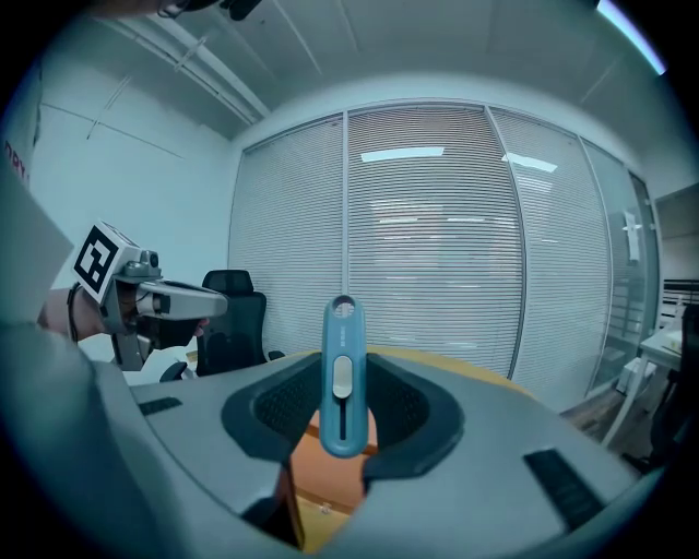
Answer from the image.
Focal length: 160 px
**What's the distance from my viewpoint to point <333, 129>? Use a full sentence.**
The depth of point <333, 129> is 40.3 inches.

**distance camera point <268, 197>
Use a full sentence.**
Looking through the camera, point <268, 197> is about 46.2 inches away.

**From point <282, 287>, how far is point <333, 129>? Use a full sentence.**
The 3D distance between point <282, 287> and point <333, 129> comes to 50.0 inches.

